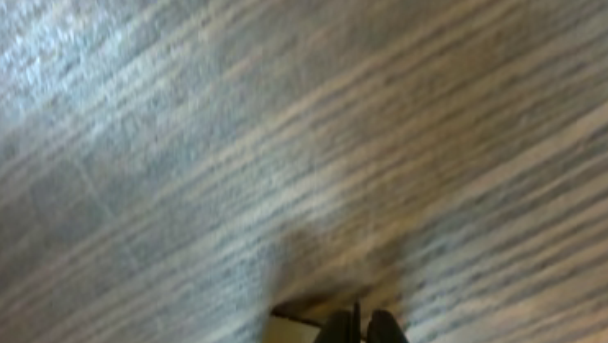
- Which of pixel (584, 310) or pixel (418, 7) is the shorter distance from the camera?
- pixel (418, 7)
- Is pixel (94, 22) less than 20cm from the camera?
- yep
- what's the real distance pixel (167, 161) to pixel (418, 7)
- 5cm
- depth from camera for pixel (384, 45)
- 8cm
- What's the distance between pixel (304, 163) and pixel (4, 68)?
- 5cm
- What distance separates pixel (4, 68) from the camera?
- 9cm
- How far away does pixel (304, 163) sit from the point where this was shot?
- 9cm
